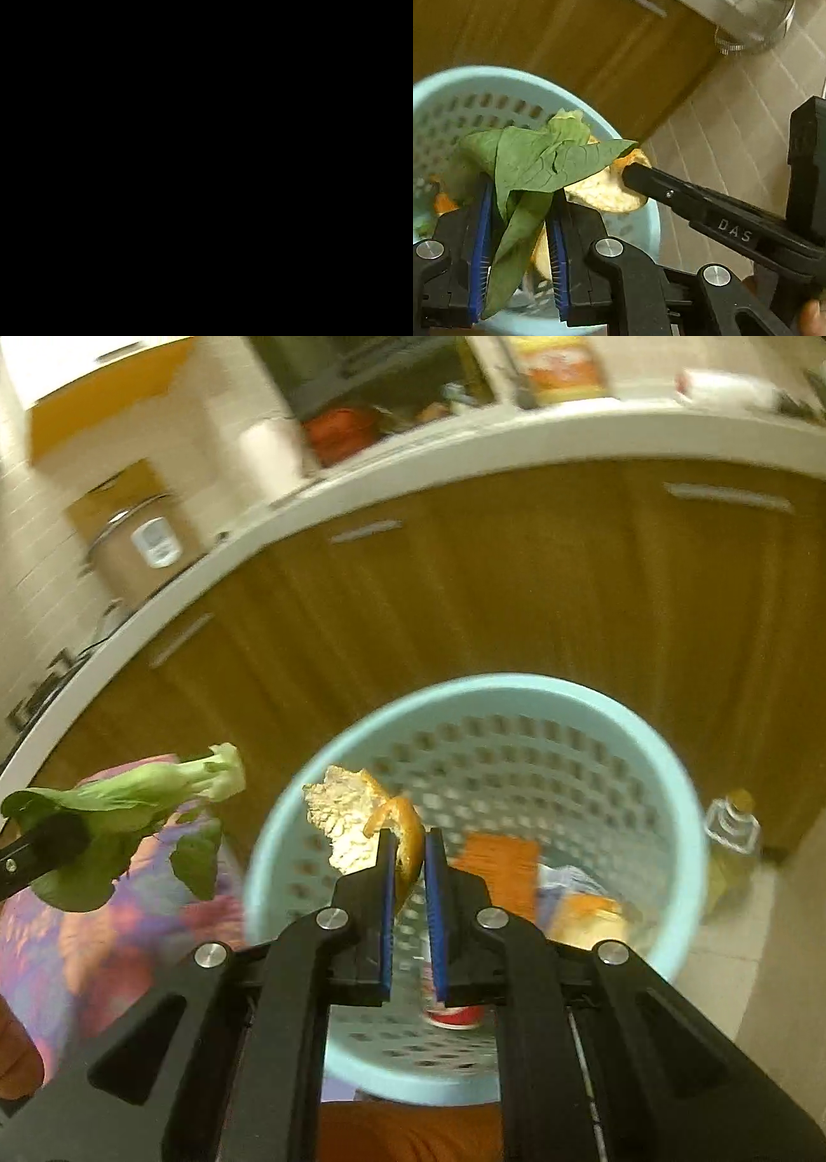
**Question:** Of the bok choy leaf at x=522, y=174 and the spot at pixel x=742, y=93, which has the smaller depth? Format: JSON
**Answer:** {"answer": "bok choy leaf at x=522, y=174"}

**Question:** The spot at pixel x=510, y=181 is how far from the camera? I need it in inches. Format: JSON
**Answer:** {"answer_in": 4}

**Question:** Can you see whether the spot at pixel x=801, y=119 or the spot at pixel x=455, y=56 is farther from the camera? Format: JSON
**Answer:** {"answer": "spot at pixel x=455, y=56"}

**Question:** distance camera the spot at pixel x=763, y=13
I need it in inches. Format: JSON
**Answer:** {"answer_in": 23}

